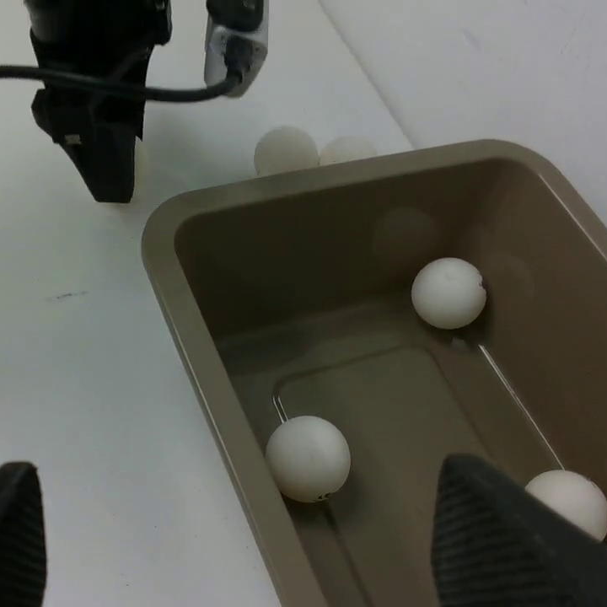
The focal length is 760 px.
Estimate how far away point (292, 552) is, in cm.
25.8
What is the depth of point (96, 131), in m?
0.37
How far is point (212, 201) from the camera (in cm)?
35.3
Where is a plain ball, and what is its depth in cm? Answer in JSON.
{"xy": [307, 452], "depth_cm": 34.7}
